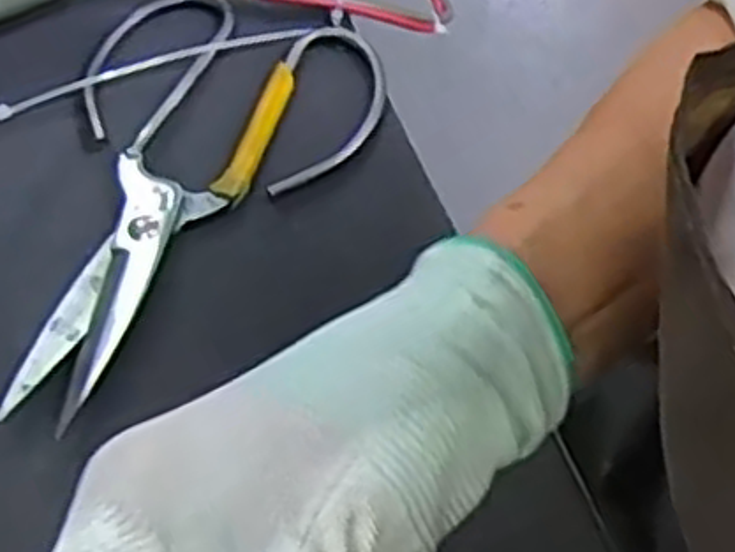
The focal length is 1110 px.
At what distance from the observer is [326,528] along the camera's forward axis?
23.4 cm

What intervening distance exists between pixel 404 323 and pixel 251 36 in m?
0.244

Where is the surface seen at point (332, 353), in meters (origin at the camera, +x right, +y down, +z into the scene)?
(-0.008, 0.018, 0.263)

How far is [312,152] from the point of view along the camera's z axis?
1.445 feet

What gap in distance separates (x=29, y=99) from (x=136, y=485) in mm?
262

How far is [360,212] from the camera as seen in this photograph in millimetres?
446

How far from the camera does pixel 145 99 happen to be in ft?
1.552

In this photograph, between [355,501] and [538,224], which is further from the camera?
[538,224]

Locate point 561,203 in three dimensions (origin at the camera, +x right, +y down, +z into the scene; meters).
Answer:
(0.053, -0.020, 0.302)

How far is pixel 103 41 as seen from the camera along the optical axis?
47.6 centimetres

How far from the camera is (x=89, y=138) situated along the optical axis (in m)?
0.453

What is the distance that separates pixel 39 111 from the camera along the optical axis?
465 millimetres

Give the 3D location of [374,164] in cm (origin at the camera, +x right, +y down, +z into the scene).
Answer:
(0.3, -4.5, 44.9)

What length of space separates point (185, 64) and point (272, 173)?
2.87 inches

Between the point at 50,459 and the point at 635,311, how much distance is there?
20.2cm

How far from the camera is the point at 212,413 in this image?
25.8 centimetres

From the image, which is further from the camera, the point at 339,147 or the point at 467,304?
the point at 339,147

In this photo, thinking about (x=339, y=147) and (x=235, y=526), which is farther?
(x=339, y=147)

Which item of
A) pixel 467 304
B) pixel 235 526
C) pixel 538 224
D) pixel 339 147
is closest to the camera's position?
pixel 235 526

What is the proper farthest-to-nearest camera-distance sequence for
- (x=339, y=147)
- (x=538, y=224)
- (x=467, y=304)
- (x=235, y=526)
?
1. (x=339, y=147)
2. (x=538, y=224)
3. (x=467, y=304)
4. (x=235, y=526)

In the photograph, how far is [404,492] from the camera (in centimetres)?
24.4

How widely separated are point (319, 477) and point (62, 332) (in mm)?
200

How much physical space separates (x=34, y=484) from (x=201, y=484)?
0.162 m
